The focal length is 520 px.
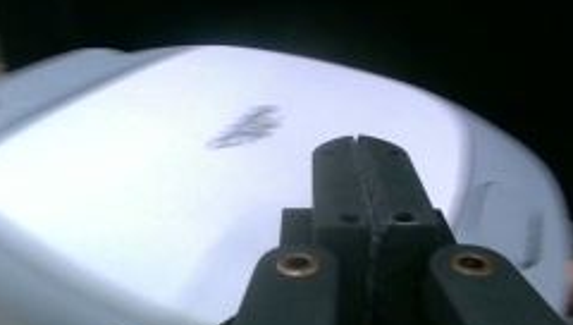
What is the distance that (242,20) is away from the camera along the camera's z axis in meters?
1.214

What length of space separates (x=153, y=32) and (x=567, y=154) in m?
1.022

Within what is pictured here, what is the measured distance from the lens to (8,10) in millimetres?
1353

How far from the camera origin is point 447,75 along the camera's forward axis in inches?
41.13

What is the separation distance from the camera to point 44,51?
1.472m

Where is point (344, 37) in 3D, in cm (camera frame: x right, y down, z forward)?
(12.8, -27.3, 111.2)

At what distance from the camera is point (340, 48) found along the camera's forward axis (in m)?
1.132

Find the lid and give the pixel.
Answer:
(194, 185)

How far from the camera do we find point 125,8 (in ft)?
4.429

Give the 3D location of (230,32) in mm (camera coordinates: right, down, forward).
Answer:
(-135, -316, 1248)

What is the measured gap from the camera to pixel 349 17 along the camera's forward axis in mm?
1086

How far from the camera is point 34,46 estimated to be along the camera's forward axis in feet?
4.740

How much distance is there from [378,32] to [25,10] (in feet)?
3.109
